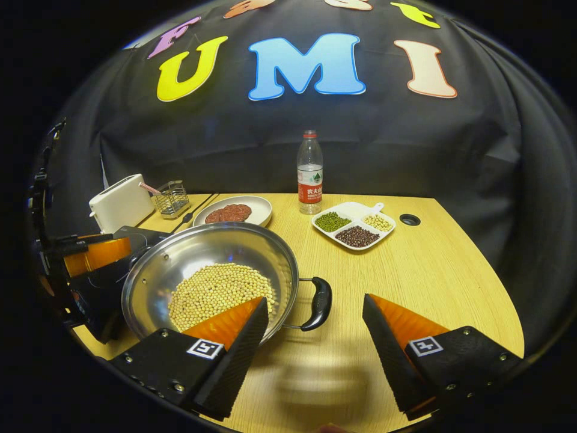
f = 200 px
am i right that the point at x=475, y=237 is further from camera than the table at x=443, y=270 Yes.
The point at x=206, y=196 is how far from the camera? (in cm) 67 centimetres.
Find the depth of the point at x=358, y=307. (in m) 0.23 metres.
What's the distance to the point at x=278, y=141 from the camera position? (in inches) 21 inches.
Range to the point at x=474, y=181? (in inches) 15 inches.
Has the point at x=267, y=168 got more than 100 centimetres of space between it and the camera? No.
